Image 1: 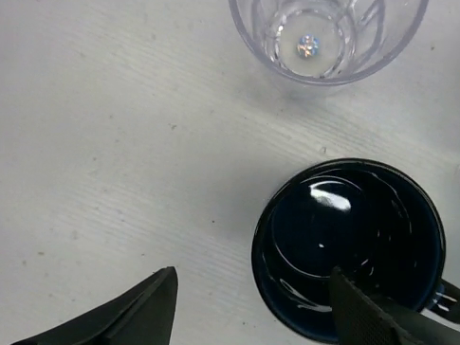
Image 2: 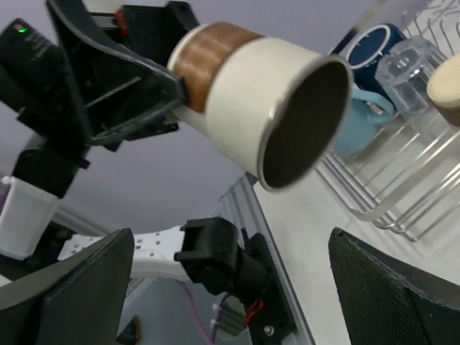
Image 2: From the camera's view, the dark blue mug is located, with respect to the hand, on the right.
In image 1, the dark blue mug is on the right.
